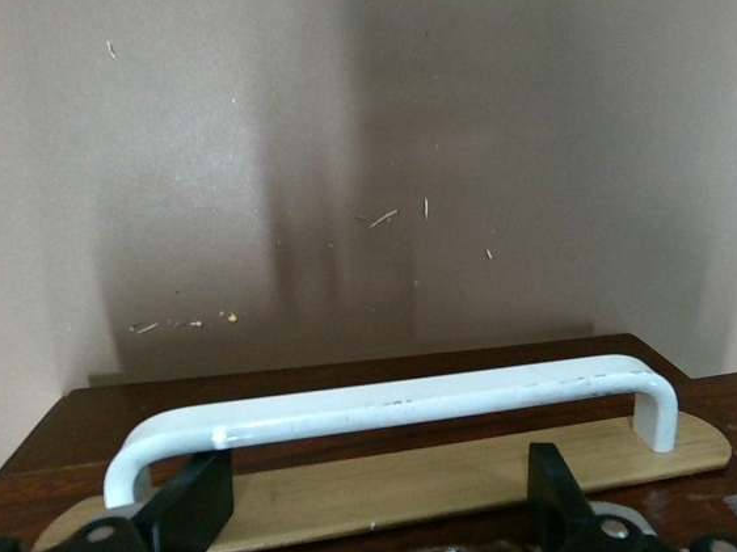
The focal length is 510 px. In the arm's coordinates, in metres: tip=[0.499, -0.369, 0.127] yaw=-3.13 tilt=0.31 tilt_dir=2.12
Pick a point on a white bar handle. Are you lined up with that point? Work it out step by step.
White bar handle: at (352, 409)
Going straight down, the gripper lands at: (353, 294)
Offset right in the image ~ -0.008 m
Offset up in the image ~ 0.030 m, ignoring height (the point only appears below the landing spot because of the viewpoint)
Image right, in the arm's axes = (cos(yaw), sin(yaw)) = (cos(-3.13), sin(-3.13)) = (-1.000, -0.012)
Image up, in the arm's axes = (-sin(yaw), cos(yaw)) = (0.012, -1.000)
Move = offset right * image right + offset up * image up = -0.008 * (-1.000, -0.012) + 0.030 * (0.012, -1.000) = (0.008, -0.030) m
New position = tip + move = (0.499, -0.369) + (0.008, -0.030) = (0.507, -0.399) m
Distance to move = sqrt(0.008**2 + (-0.030)**2) = 0.031 m
Lined up (within 0.02 m)? 0.031 >= 0.02, so no
